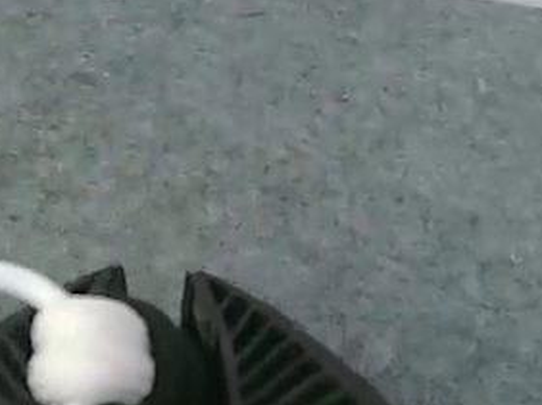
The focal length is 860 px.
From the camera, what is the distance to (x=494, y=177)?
342 mm

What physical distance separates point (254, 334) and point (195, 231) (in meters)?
0.18

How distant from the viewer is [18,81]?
1.035 feet

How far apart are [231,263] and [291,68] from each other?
9.9cm

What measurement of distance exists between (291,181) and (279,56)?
6.4cm

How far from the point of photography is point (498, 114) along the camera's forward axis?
36.2cm

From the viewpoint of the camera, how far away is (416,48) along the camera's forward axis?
0.38 m

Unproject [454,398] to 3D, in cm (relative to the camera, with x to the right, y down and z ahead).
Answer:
(5.8, 6.2, 28.7)

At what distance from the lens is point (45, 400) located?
103mm

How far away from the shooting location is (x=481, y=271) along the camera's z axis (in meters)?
0.32

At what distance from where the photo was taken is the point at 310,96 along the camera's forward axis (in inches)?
13.65

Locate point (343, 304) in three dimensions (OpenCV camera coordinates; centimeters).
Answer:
(2.4, 3.4, 29.6)

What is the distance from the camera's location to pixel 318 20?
37.4cm

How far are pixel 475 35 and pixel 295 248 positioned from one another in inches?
5.88

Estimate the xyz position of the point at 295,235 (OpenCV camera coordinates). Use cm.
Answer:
(0.8, 1.1, 30.7)

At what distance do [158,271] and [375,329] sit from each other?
0.07 metres

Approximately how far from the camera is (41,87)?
0.32 metres
